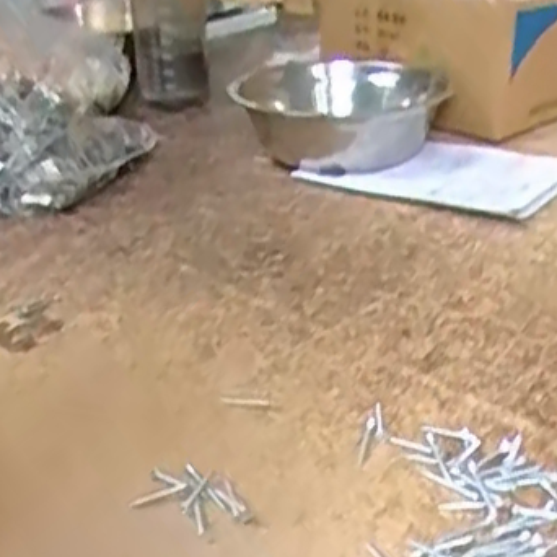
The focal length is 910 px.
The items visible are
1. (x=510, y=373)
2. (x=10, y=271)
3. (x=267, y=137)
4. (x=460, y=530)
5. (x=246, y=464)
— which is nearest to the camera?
(x=460, y=530)

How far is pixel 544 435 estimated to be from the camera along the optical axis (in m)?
0.496

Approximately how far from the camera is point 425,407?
1.713ft

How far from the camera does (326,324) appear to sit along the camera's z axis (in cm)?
60.9

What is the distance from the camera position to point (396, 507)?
446mm

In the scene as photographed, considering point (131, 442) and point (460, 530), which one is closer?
point (460, 530)

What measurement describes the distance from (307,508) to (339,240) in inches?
12.58

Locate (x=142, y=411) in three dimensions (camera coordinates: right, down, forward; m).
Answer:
(-0.078, 0.076, 0.521)

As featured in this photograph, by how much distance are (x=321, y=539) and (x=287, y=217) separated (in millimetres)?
395

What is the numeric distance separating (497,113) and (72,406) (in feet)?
1.854

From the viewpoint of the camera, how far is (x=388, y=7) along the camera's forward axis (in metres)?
0.959

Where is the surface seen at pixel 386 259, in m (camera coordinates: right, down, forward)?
(0.083, -0.014, 0.697)

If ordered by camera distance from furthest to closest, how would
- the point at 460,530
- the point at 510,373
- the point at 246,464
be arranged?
the point at 510,373
the point at 246,464
the point at 460,530

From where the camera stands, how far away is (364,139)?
32.41 inches

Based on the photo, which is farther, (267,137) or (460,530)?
(267,137)

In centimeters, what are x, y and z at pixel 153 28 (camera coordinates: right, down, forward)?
(-14.1, -28.2, 104.2)

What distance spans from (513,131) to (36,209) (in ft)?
1.558

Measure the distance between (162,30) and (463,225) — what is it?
1.541 feet

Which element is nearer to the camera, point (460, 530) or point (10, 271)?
point (460, 530)

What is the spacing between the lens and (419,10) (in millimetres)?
947

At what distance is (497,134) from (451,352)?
0.413m

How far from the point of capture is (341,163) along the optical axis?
83.9 centimetres

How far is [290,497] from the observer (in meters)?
0.456
